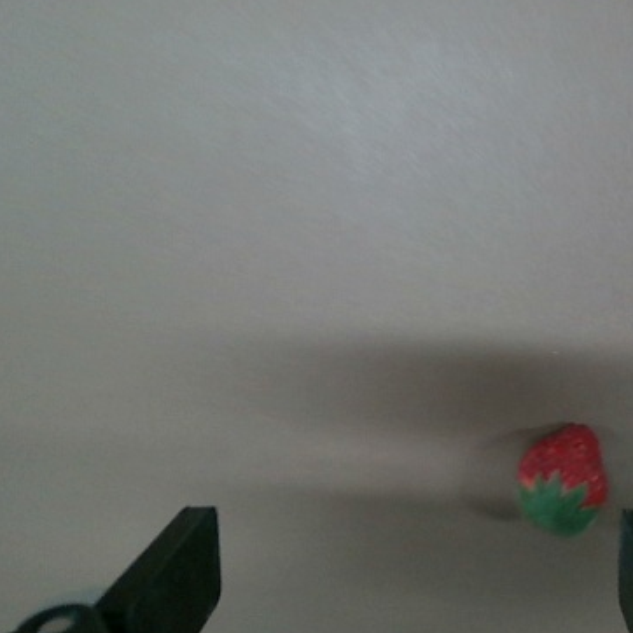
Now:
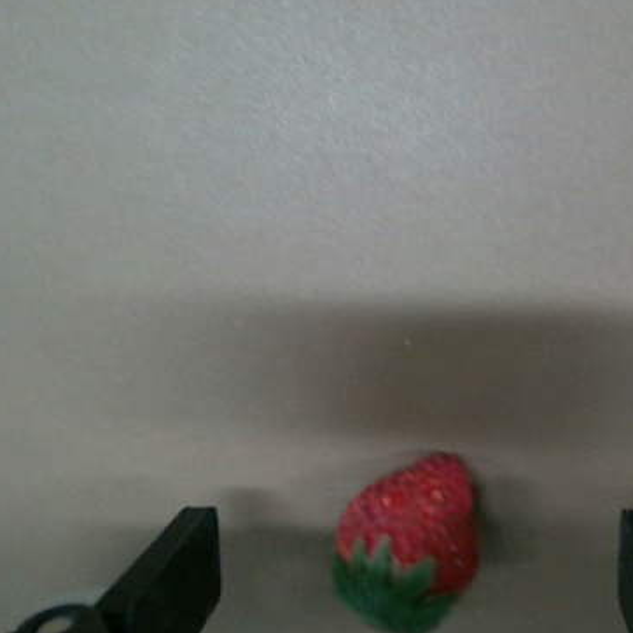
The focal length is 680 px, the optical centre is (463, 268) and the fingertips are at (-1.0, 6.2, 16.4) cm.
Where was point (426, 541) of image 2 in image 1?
[580, 473]
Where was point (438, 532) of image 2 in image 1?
[586, 469]
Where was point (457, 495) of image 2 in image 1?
[593, 448]
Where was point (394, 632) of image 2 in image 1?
[560, 531]
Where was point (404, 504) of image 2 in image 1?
[564, 452]
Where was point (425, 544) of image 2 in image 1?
[580, 475]
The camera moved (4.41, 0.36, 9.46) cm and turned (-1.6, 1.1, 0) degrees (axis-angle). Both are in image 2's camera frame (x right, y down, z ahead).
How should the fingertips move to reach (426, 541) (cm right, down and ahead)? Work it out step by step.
Same point in image 1: (580, 473)
Lens distortion: small
With the camera's turn undone = (580, 473) rotated by (1.6, -1.1, 0) degrees = (566, 452)
Disparity in x = 566 - 426 = 140 px
Pixels from centre = 566 - 463 = 103 px
Depth = (focal length * move right - pixels from centre * move ahead) / disparity = (680 * 4.41 - 103 * 9.46) / 140 = (2998.8 - 974.38) / 140 = 2024.42 / 140 = 14.5 cm
Right of the camera = (x - centre x) * depth / focal length = (426 - 463) * 14.5 / 680 = -0.8 cm
Down from the camera = (y - centre y) * depth / focal length = (541 - 268) * 14.5 / 680 = 5.8 cm
Offset = (right, down, depth) - fingertips = (-0.8, 5.8, 14.5) - (-1.0, 6.2, 16.4) = (0.2, -0.4, -1.9) cm
Would the fingertips close on that exact spot? yes
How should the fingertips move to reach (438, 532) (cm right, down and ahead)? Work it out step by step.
Same point in image 1: (586, 469)
Lens distortion: small
With the camera's turn undone = (586, 469) rotated by (1.6, -1.1, 0) degrees = (572, 448)
Disparity in x = 572 - 438 = 134 px
Pixels from centre = 572 - 463 = 109 px
Depth = (focal length * move right - pixels from centre * move ahead) / disparity = (680 * 4.41 - 109 * 9.46) / 134 = (2998.8 - 1031.14) / 134 = 1967.66 / 134 = 14.7 cm
Right of the camera = (x - centre x) * depth / focal length = (438 - 463) * 14.7 / 680 = -0.5 cm
Down from the camera = (y - centre y) * depth / focal length = (532 - 268) * 14.7 / 680 = 5.7 cm
Offset = (right, down, depth) - fingertips = (-0.5, 5.7, 14.7) - (-1.0, 6.2, 16.4) = (0.5, -0.5, -1.7) cm
Would the fingertips close on that exact spot? yes
